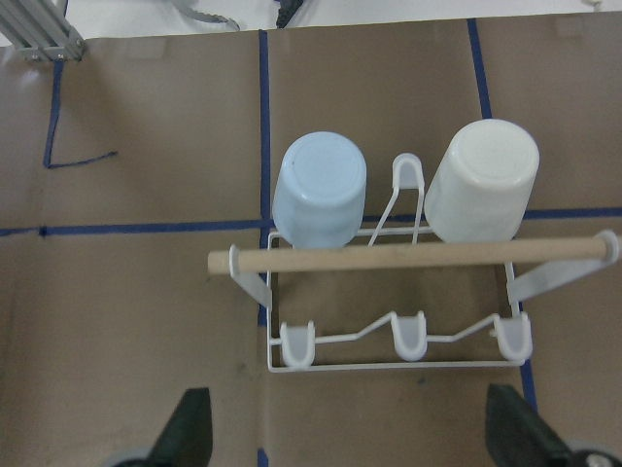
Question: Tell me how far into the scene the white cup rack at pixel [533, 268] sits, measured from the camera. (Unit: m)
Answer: That's 0.424 m.

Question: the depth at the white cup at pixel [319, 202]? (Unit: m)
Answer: I'd estimate 0.291 m.

